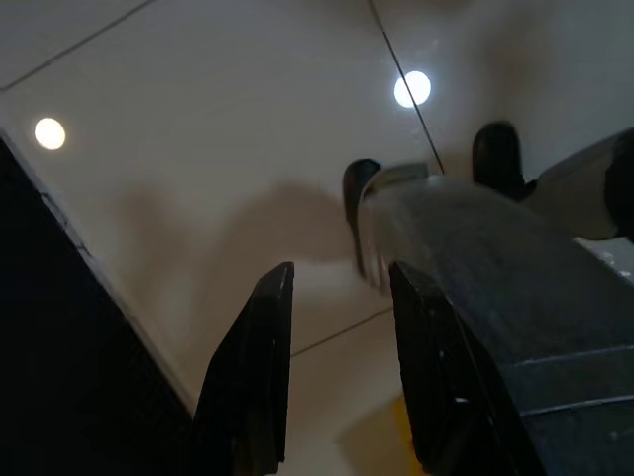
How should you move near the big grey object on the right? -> Slowly, avoiding bumping it.
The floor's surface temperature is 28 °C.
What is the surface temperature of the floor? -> 28 °C
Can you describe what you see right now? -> My two black gripper fingers are over a pale, shiny tiled floor with reflected lights, beside a large grey object, with dark shapes like shoes near it and a dark area on the left.
depth of the floor near x=198, y=149
I need it in inches. -> 22.6
How far does the point at x=329, y=217 lie from the point of view of this shot (inches)? -> 23.5
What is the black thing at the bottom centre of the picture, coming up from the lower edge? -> It is your own gripper, with its two black fingers.
how far is it the point at x=276, y=68 to the point at x=496, y=116
I need it in inches. -> 12.4
Tell me the distance from the viewpoint to the point at x=496, y=116. I need it in inches. -> 22.4
